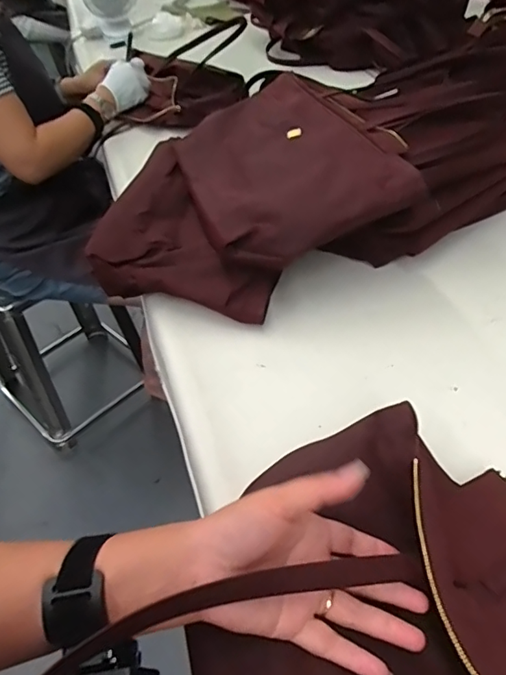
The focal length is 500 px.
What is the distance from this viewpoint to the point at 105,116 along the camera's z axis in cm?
98.4

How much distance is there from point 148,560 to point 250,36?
3.983ft

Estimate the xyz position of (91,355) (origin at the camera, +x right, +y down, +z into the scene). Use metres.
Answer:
(-0.509, 0.058, 1.569)

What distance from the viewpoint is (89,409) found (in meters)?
1.503

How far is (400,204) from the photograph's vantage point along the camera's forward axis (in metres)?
0.536

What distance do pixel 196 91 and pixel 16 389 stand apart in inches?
40.36

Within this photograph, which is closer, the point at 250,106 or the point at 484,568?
the point at 484,568

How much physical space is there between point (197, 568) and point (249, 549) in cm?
3.1

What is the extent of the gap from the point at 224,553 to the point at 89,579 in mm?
77

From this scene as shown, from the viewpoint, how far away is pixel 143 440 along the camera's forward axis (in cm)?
141.5

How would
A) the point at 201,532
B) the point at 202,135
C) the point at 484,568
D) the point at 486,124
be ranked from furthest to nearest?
1. the point at 202,135
2. the point at 486,124
3. the point at 484,568
4. the point at 201,532

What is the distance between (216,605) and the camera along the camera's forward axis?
11.07 inches

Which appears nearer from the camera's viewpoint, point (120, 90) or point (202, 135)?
point (202, 135)

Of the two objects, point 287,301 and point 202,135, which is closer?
point 287,301

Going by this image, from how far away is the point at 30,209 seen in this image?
3.258 feet

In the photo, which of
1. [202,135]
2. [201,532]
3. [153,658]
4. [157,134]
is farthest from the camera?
[157,134]

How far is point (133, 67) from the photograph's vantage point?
40.46 inches

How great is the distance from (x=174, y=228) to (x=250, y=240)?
16.1 cm

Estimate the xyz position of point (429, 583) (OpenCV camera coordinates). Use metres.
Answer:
(0.106, 0.148, 0.299)

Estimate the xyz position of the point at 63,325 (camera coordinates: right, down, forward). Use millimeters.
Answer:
(-630, -40, 1656)

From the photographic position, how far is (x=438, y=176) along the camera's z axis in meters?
0.556

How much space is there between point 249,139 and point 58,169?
423 mm

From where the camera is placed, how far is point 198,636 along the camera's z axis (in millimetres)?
301
